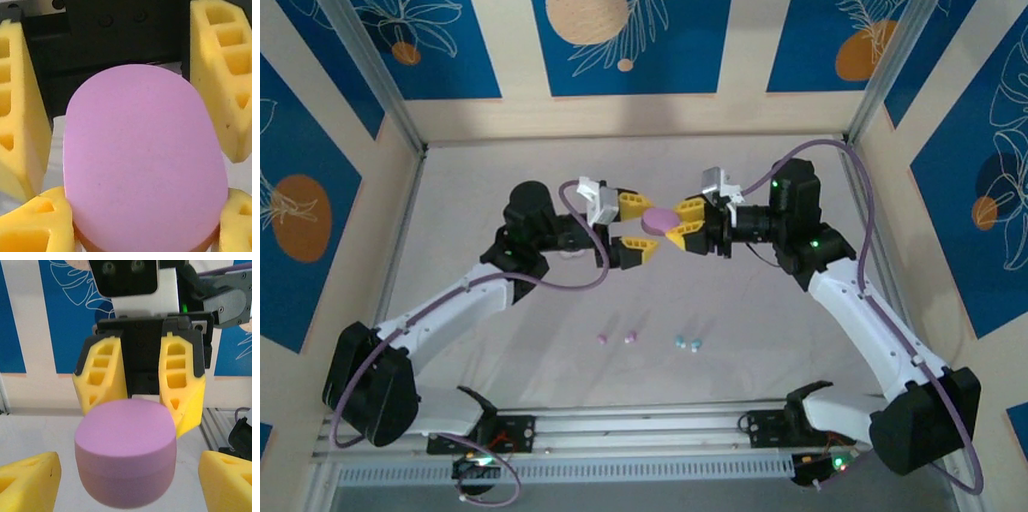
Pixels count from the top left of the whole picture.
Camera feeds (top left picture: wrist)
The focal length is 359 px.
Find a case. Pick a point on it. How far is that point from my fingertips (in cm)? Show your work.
Where the fingertips would meet: at (149, 212), depth ≈ 9.4 cm
Case: at (142, 166), depth ≈ 8.4 cm
Forward = object depth − fingertip depth = 8.4 − 9.4 = -1.0 cm
Right of the fingertips ≈ -0.2 cm
Down from the fingertips ≈ -1.4 cm
Total distance = √(forward² + right² + down²) = √((-1.0)² + (-0.2)² + (-1.4)²) = 1.7 cm
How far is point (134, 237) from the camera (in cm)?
7.3
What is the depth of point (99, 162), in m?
0.085
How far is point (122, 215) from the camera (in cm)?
7.5
